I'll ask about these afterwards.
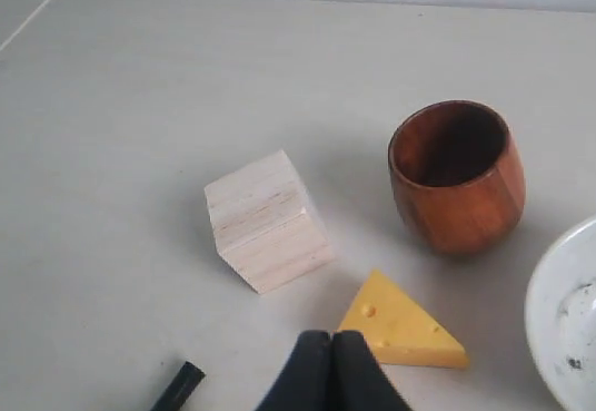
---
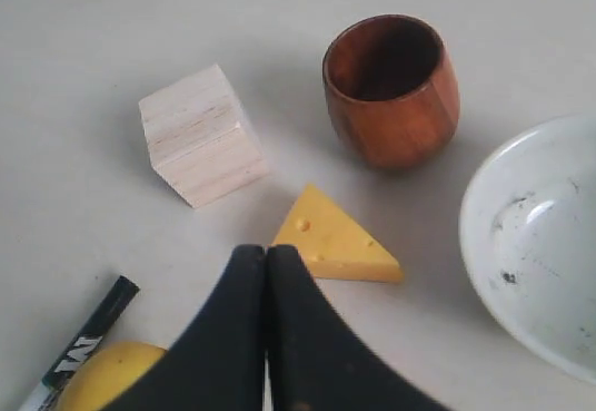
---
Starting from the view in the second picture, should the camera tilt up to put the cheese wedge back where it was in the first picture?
yes
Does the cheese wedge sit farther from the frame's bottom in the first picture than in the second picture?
no
